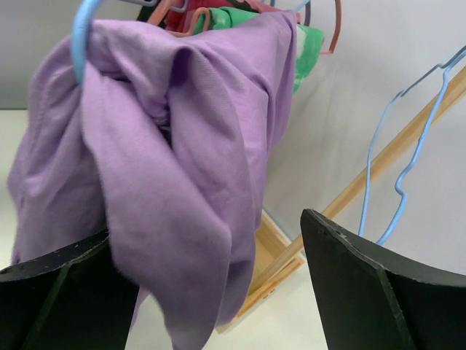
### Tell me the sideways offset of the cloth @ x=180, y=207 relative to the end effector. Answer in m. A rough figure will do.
left 0.01

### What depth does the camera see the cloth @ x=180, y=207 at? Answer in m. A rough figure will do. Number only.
0.08

